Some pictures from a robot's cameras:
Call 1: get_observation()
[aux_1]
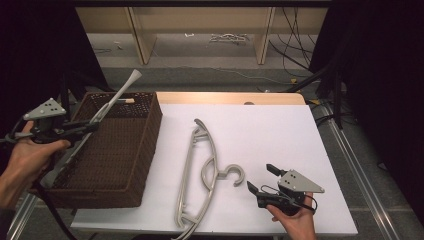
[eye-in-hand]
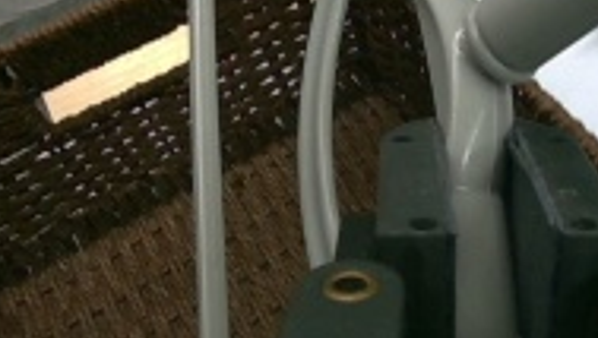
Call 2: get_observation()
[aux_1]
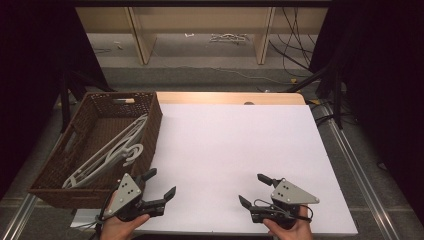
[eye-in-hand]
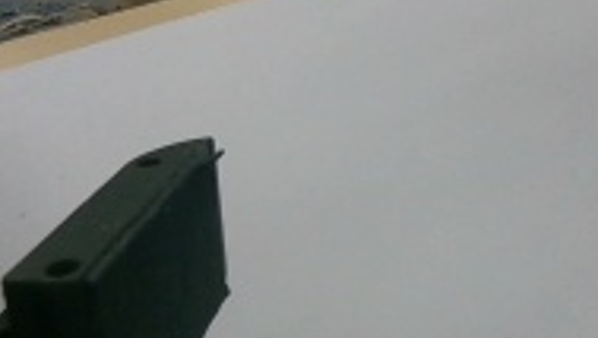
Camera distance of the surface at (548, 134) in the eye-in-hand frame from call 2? roughly 34.8 centimetres
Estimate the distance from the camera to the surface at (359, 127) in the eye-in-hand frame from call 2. roughly 36.8 centimetres
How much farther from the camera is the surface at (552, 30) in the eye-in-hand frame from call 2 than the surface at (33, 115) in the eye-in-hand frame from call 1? 11.7 centimetres
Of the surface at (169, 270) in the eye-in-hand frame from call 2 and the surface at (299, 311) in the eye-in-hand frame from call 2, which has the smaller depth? the surface at (169, 270) in the eye-in-hand frame from call 2
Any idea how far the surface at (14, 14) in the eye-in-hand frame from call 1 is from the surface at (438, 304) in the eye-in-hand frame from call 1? roughly 172.5 centimetres
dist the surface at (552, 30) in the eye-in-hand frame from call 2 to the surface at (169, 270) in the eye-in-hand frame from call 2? roughly 42.9 centimetres
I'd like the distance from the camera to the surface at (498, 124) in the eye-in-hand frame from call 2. roughly 35.9 centimetres
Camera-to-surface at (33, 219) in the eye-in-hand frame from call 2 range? roughly 32.6 centimetres
